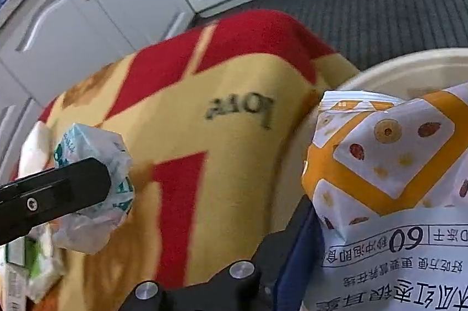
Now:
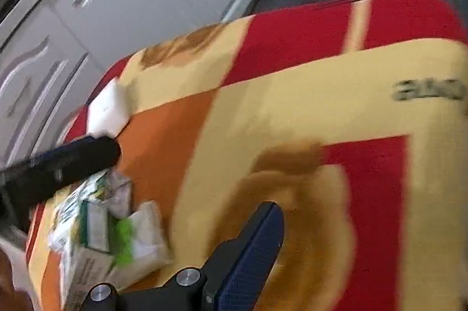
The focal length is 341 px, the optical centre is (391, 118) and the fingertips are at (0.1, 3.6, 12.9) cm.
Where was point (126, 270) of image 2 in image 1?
[38, 282]
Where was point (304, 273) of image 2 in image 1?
[131, 275]
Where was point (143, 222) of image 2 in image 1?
[46, 240]
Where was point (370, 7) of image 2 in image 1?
[214, 30]
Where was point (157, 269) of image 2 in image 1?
[57, 280]
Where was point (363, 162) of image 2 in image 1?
[174, 179]
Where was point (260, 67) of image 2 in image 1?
[131, 99]
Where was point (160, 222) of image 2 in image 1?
[58, 239]
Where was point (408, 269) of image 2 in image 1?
[191, 273]
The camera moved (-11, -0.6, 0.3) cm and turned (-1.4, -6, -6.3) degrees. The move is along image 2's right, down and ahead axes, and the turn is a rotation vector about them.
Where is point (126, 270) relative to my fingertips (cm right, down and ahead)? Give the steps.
Match in image 1: (38, 282)
Lens distortion: too large to triangulate
Depth by eye ≈ 16.7 cm
Right of the camera ≈ -18.7 cm
Down from the camera ≈ 10.7 cm
From the fingertips = (right, down, depth) - fingertips = (-18.7, 10.7, 16.7) - (0.1, 3.6, 12.9) = (-18.8, 7.1, 3.8) cm
Between the fingers? no
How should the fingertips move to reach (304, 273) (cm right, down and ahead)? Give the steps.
Match in image 1: (131, 275)
Lens distortion: too large to triangulate
Depth by eye ≈ 16.8 cm
Right of the camera ≈ -4.8 cm
Down from the camera ≈ 8.5 cm
From the fingertips = (right, down, depth) - fingertips = (-4.8, 8.5, 16.8) - (0.1, 3.6, 12.9) = (-4.9, 4.9, 3.9) cm
Between the fingers? no
